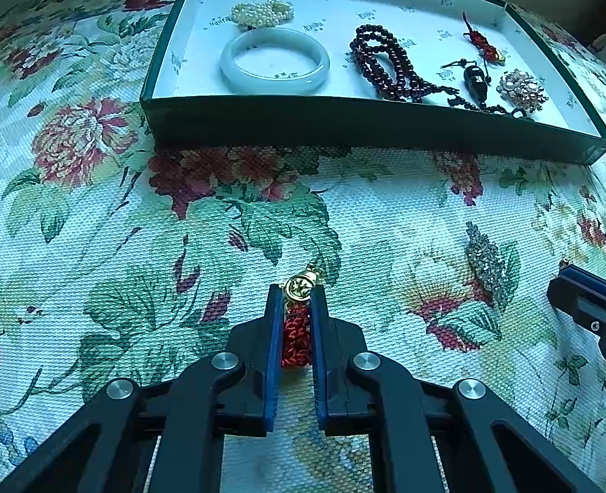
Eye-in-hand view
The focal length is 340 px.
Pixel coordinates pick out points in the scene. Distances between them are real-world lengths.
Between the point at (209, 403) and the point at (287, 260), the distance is 3.3 inches.
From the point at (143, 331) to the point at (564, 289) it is 8.0 inches.
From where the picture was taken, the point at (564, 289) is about 5.5 inches away.
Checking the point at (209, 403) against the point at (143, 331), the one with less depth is the point at (209, 403).
